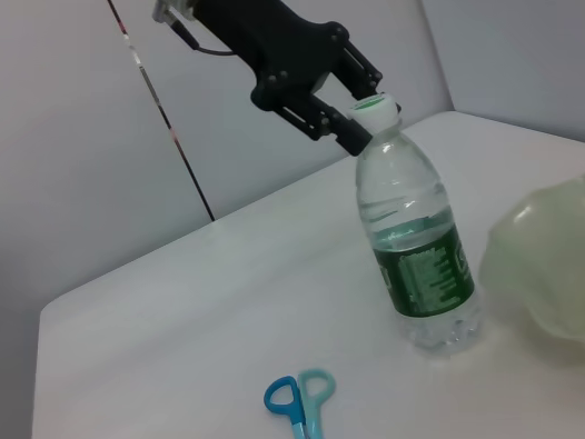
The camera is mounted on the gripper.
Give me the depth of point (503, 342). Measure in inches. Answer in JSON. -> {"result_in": 18.3}
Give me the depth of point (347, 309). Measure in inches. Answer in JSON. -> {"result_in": 22.5}
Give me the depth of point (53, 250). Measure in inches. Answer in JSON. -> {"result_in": 32.1}
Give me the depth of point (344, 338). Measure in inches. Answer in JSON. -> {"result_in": 21.1}
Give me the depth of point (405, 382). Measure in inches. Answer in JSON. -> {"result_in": 18.3}
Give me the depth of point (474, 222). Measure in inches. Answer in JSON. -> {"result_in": 24.6}
